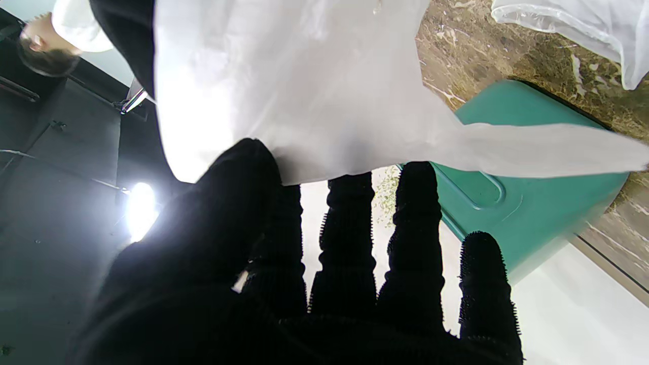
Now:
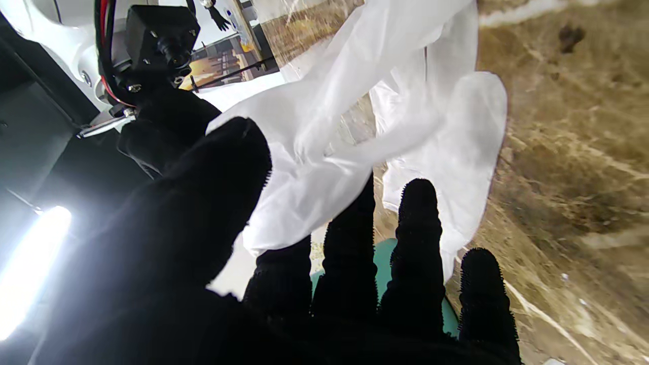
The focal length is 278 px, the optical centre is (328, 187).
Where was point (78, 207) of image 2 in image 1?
[153, 180]
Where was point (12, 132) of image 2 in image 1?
[73, 131]
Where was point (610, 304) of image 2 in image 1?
out of view
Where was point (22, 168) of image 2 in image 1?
[96, 160]
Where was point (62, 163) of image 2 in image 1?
[124, 146]
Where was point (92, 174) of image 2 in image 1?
[151, 148]
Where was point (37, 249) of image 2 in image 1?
[138, 221]
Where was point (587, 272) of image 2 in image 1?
out of view
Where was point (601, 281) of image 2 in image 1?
out of view
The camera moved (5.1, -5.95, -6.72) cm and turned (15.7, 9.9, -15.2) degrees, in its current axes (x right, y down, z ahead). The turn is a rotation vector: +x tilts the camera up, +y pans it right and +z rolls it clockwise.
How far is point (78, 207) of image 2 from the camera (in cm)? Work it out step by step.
Same point in image 1: (153, 180)
Lens distortion: small
Corrected for the turn = (153, 180) rotated by (-15.7, -9.9, 15.2) degrees = (74, 201)
Parallax in y = 201 − 207 = -6 px, too small to triangulate
Depth ≈ 241.9 cm
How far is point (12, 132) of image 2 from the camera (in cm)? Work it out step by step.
Same point in image 1: (73, 131)
Lens distortion: too large to triangulate
Depth ≈ 226.8 cm
